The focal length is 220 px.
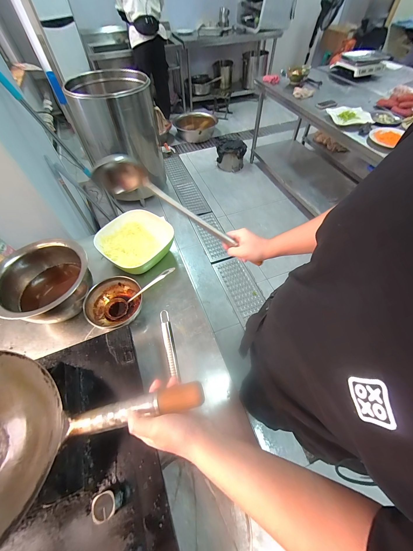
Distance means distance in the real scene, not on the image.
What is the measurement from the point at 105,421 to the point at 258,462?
233 mm

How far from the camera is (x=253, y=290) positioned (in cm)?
169.5

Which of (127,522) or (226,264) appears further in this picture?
(226,264)

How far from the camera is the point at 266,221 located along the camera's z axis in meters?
2.230

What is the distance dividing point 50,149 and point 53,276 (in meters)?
0.885

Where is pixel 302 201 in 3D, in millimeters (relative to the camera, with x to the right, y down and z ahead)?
(992, -771, 2264)

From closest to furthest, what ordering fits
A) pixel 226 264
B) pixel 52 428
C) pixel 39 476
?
1. pixel 39 476
2. pixel 52 428
3. pixel 226 264

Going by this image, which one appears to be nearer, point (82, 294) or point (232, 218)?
point (82, 294)

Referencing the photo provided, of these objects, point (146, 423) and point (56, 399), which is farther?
point (56, 399)

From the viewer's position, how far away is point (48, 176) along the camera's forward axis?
121.7cm

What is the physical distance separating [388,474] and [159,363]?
518 mm

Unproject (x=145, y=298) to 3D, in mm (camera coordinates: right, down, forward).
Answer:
(-214, 81, 764)

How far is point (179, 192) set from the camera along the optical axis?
100.61 inches

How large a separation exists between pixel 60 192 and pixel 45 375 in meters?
1.240

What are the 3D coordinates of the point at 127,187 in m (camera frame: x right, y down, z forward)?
(-0.177, -0.199, 0.491)

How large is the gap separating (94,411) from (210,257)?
5.387ft

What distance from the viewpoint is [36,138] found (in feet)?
3.661

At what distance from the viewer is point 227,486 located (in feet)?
0.893

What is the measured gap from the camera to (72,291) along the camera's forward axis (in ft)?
2.002

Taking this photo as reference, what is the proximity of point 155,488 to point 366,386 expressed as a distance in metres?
0.457

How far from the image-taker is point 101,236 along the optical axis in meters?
0.817

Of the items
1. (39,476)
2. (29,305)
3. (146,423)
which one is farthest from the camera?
(29,305)

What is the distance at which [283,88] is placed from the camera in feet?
6.844
